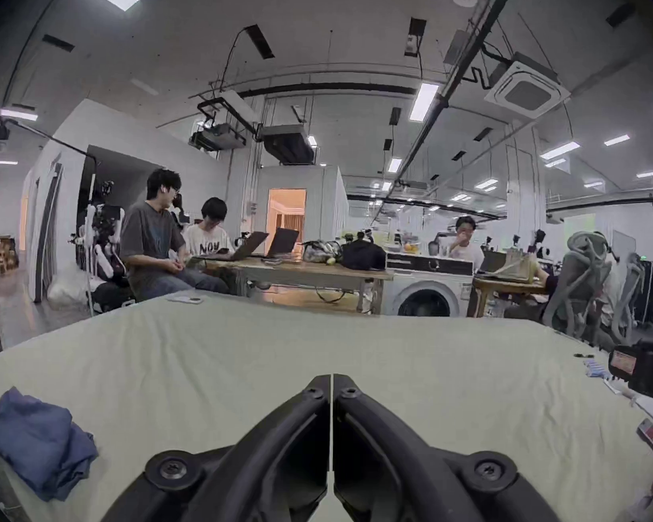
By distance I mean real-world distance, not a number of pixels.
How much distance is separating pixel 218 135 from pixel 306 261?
5064mm

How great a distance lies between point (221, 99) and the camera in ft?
11.489

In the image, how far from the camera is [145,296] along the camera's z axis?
1079 millimetres

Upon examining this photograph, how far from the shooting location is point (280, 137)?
4.784 meters

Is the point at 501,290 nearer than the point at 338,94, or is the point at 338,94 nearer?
the point at 501,290

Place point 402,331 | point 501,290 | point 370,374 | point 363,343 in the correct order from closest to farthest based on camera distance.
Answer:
point 370,374 → point 363,343 → point 402,331 → point 501,290

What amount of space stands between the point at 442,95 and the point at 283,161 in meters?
4.366

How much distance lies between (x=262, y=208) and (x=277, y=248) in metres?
5.240

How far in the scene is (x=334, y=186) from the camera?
20.329 feet

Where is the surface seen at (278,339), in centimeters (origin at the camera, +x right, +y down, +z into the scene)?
(-14.3, 23.0, 63.1)

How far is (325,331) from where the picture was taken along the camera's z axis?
29.36 inches

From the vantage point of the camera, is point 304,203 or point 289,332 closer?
point 289,332

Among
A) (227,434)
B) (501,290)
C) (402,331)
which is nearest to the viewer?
(227,434)

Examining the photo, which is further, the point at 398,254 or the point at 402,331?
the point at 398,254

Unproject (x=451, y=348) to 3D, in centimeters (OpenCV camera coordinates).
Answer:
(40.2, 27.6, 62.1)

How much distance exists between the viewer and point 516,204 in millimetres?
4847

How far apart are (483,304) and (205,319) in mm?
1567

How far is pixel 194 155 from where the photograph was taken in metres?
4.572

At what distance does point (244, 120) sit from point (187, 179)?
1.880m

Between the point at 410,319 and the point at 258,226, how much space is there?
5.985m

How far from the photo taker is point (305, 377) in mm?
444

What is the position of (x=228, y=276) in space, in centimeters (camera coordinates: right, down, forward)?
(-66.5, 10.2, 145.4)

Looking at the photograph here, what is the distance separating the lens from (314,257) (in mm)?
1434
